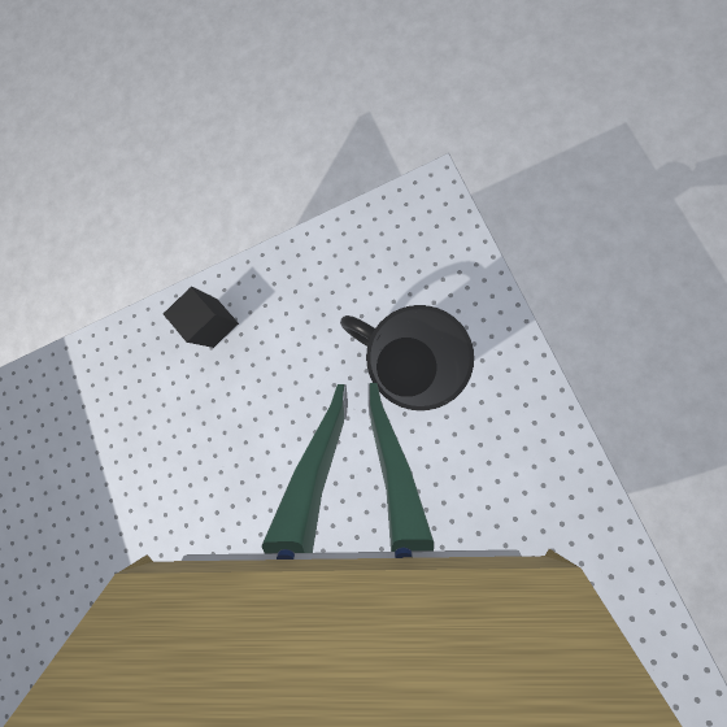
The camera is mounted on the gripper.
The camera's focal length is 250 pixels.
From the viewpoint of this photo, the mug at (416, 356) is 273 mm away.
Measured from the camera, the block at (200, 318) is 258 mm away.
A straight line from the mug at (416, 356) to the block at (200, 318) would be 231 mm long.
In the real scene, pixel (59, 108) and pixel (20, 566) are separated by 2110 mm, point to point.
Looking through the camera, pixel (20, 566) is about 301 mm away.
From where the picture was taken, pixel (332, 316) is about 289 mm away.
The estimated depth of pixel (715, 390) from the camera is 884 mm.
